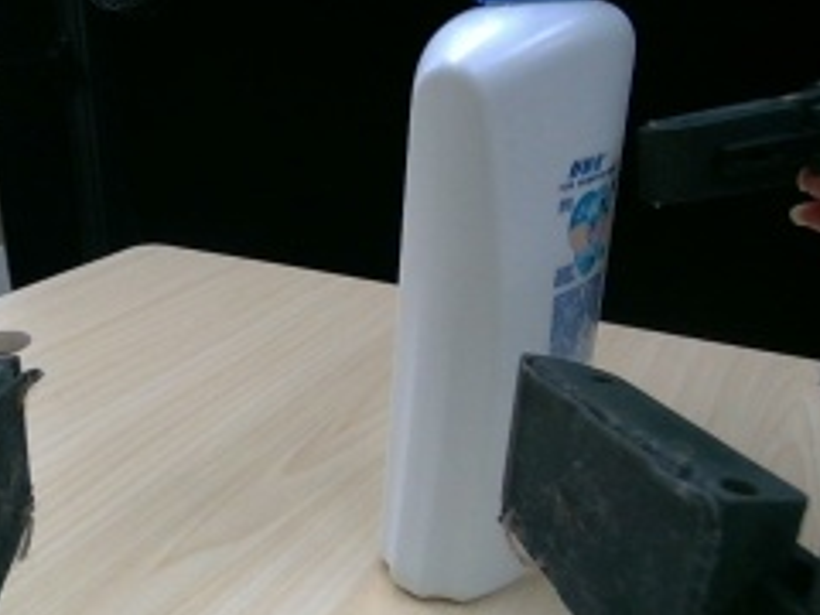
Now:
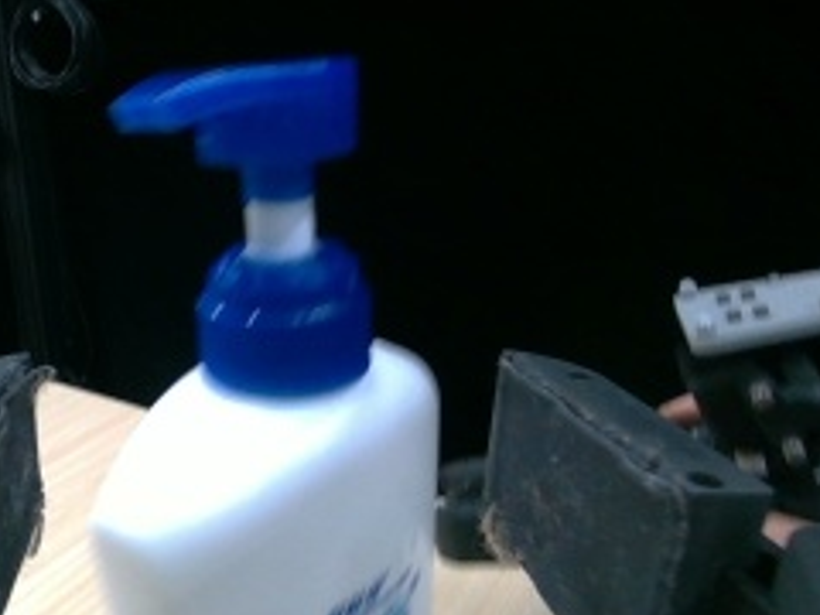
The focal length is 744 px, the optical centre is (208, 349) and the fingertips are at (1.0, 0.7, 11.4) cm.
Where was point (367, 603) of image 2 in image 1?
[592, 169]
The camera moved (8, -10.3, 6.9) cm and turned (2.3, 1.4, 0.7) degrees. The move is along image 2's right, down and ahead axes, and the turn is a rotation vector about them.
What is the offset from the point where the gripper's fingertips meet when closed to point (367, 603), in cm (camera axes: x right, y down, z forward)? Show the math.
Same point in image 1: (592, 169)
Lens distortion: small
Corrected for the turn = (592, 169) rotated by (-2.3, -1.4, -0.7) degrees = (564, 198)
Disparity in y = 198 - 603 = -405 px
Pixels from centre = 198 - 349 = -151 px
Depth = (focal length × move down - pixels from centre × move ahead) / disparity = (744 × (-10.3) - (-151) × 6.9) / (-405) = (-7663.2 - (-1041.9)) / (-405) = -6621.3 / (-405) = 16.3 cm
Right of the camera = (x - centre x) × depth / focal length = (367 - 208) × 16.3 / 744 = 3.5 cm
Down from the camera = (y - centre y) × depth / focal length = (603 - 349) × 16.3 / 744 = 5.6 cm
From the fingertips = (right, down, depth) - fingertips = (3.5, 5.6, 16.3) - (1.0, 0.7, 11.4) = (2.5, 4.9, 4.9) cm
Between the fingers? no
